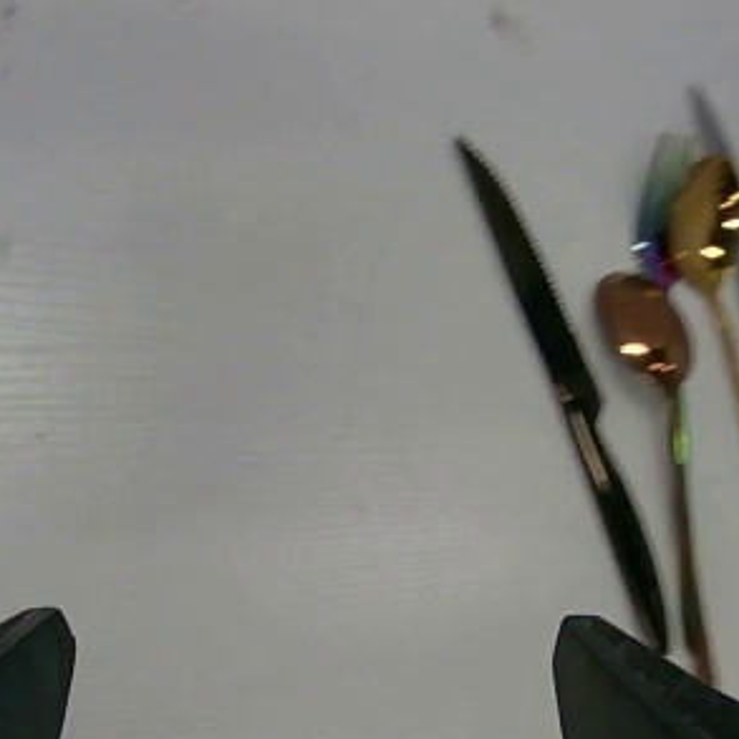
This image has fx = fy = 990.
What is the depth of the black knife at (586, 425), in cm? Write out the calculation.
True size ~ 20.3 cm
Endpoints: (482, 155), (668, 638)
Size in pixels = sqrt((668 - 482)**2 + (638 - 155)**2) = 518 px
Distance = focal length * true size / size in pixels = 990 * 20.3 / 518 = 38.8 cm
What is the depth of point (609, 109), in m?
0.411
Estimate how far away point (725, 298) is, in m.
0.420
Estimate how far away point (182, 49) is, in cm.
34.9
